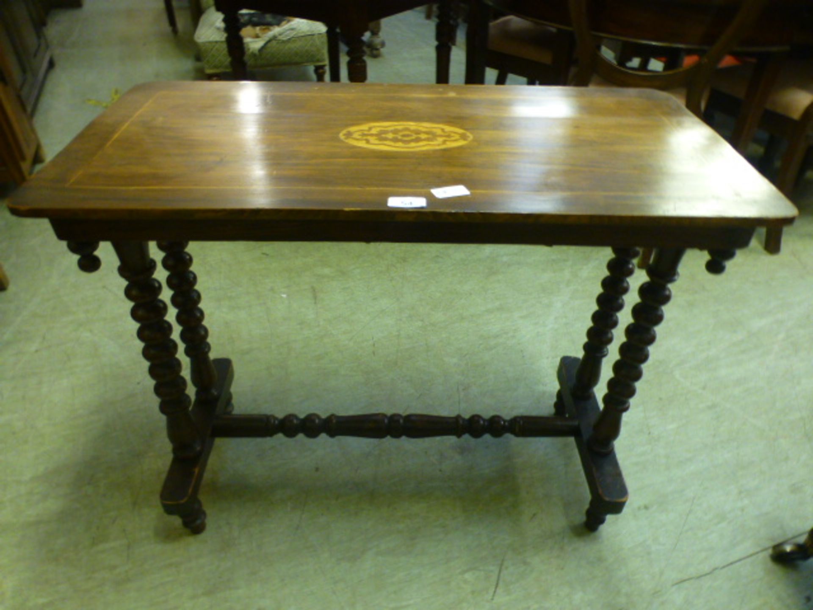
How far off is the bobbin turned leg @ 169,371 from whoever took this picture? Give it in feet. Roughly is fine.
Answer:
4 feet.
Give me the depth of the table foot @ 591,460.
A) 7 feet
B) 2 feet
C) 4 feet
D) 13 feet
Answer:
C
Quick check: how far is the table apron @ 406,234 from the green patterned cushion @ 265,55?
A) 6 feet
B) 4 feet
Answer:
A
